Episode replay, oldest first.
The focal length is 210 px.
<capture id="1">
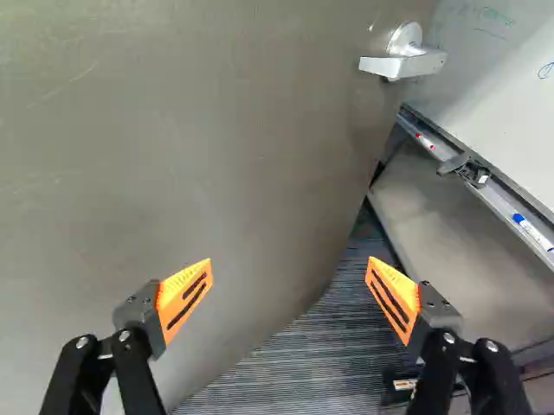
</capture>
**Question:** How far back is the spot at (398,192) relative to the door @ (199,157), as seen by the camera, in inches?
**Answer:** Subtracting the depth of the door @ (199,157) from that of the spot at (398,192) gives 43.4 in.

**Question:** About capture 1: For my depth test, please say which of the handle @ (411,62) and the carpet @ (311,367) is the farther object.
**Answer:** Between the handle @ (411,62) and the carpet @ (311,367), the object deeper in the scene is the carpet.

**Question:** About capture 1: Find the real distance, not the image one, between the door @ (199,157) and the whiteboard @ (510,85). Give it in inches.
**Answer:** Taking depth into account, the door @ (199,157) and the whiteboard @ (510,85) are 34.6 in apart.

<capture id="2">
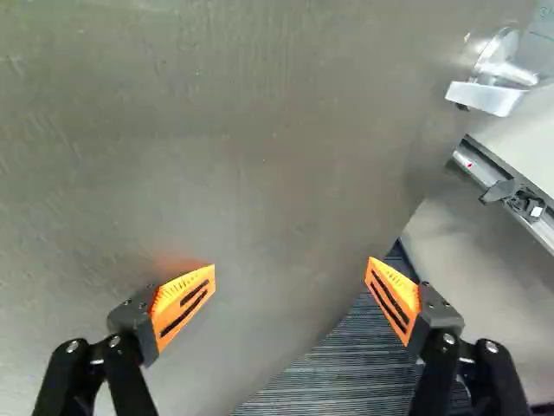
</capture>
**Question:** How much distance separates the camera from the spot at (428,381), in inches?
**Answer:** The spot at (428,381) sits 3.4 in from the camera.

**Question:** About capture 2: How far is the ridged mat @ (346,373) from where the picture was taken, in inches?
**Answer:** The distance between the lens and the ridged mat @ (346,373) is 33.0 in.

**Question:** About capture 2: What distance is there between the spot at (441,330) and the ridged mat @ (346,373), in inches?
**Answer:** The ridged mat @ (346,373) lies at a distance from the spot at (441,330) of about 37.3 in.

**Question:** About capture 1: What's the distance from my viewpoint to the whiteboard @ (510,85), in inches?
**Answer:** The z-distance from the camera to the whiteboard @ (510,85) is 22.5 in.

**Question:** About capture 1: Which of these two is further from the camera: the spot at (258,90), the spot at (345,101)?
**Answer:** Given the spot at (258,90) and the spot at (345,101), the farther one from the lens is the spot at (345,101).

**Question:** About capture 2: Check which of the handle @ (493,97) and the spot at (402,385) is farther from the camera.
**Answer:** Of the handle @ (493,97) and the spot at (402,385), the camera is farther from the spot at (402,385).

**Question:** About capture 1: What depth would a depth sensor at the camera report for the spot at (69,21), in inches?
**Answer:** In camera coordinates, the spot at (69,21) has a depth of 5.3 in.

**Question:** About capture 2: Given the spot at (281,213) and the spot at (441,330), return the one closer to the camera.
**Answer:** Looking at the spot at (281,213) and the spot at (441,330), what sits nearer the lens is the spot at (441,330).

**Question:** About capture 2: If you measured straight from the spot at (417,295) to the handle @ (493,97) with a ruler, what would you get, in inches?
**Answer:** The Euclidean distance from the spot at (417,295) to the handle @ (493,97) measures 6.8 in.

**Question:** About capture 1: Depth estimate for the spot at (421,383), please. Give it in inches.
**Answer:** The camera sees the spot at (421,383) at a depth of 3.3 in.

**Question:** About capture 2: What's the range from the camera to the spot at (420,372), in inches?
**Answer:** Seen from the camera, the spot at (420,372) lies at a depth of 33.3 in.

